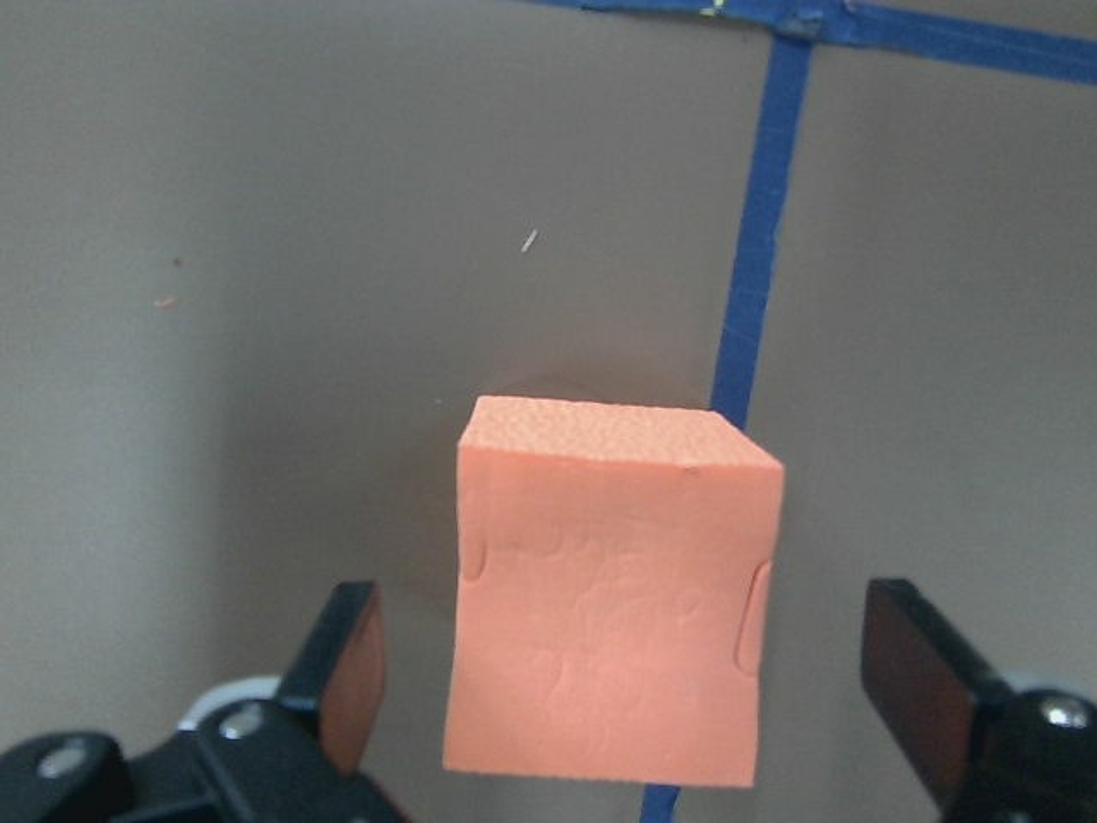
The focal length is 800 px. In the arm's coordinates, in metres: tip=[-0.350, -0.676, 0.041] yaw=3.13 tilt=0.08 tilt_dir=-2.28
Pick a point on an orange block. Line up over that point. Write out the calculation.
Orange block: pixel (619, 523)
Where the gripper would land: (620, 603)
Gap right in the picture ≈ -0.001 m
Gap up in the picture ≈ 0.020 m
Picture right, in the arm's axes = (cos(yaw), sin(yaw)) = (cos(3.13), sin(3.13)) = (-1.000, 0.012)
Picture up, in the arm's axes = (-sin(yaw), cos(yaw)) = (-0.012, -1.000)
Move = gap right · picture right + gap up · picture up = -0.001 · (-1.000, 0.012) + 0.020 · (-0.012, -1.000) = (0.001, -0.020) m
Goal = tip + move = (-0.350, -0.676) + (0.001, -0.020) = (-0.349, -0.696) m
Length of the move = √(0.001² + (-0.020)²) = 0.02002 m
Lined up before moving (within 0.02 m)? 0.02002 ≥ 0.02, so no
